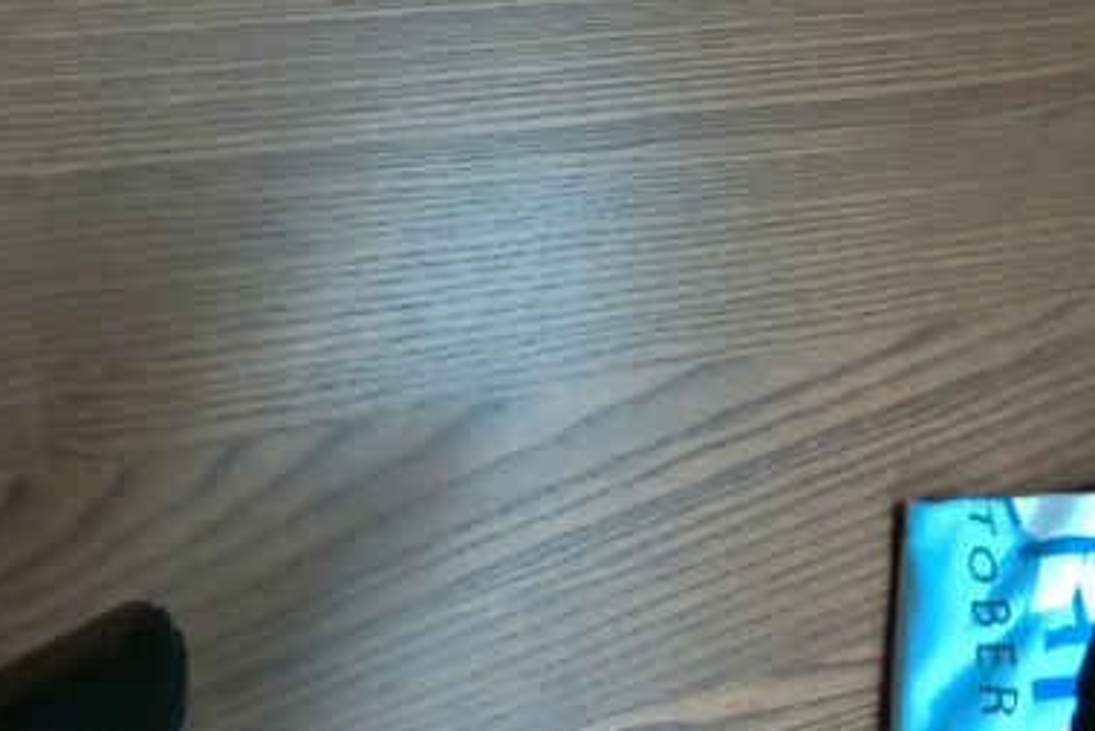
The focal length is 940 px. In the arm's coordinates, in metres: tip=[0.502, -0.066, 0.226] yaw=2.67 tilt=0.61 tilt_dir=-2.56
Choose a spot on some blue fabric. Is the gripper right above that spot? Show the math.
Blue fabric: pixel (1021, 573)
Going straight down, the gripper lands at: (405, 467)
Gap right in the picture ≈ 0.230 m
Gap up in the picture ≈ -0.042 m
Picture right, in the arm's axes = (cos(yaw), sin(yaw)) = (cos(2.67), sin(2.67)) = (-0.891, 0.454)
Picture up, in the arm's axes = (-sin(yaw), cos(yaw)) = (-0.454, -0.891)
Move = gap right × picture right + gap up × picture up = 0.230 × (-0.891, 0.454) + (-0.042) × (-0.454, -0.891) = (-0.186, 0.142) m
Goal = tip + move = (0.502, -0.066) + (-0.186, 0.142) = (0.316, 0.076) m
Length of the move = √((-0.186)² + 0.142²) = 0.234 m
Lined up (within 0.02 m)? 0.234 ≥ 0.02, so no
